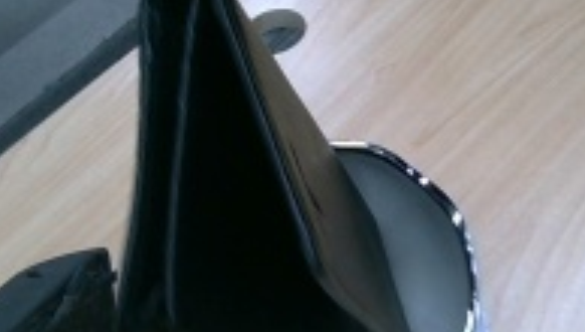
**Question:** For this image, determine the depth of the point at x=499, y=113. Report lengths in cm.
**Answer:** 40.6 centimetres

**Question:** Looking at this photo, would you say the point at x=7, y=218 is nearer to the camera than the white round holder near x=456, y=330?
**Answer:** Nope

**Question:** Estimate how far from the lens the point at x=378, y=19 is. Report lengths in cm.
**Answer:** 48.4 centimetres

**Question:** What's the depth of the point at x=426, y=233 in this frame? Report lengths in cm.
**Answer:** 28.7 centimetres

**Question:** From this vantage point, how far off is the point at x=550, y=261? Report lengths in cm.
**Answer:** 33.7 centimetres

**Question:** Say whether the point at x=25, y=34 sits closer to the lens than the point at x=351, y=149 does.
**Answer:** Nope

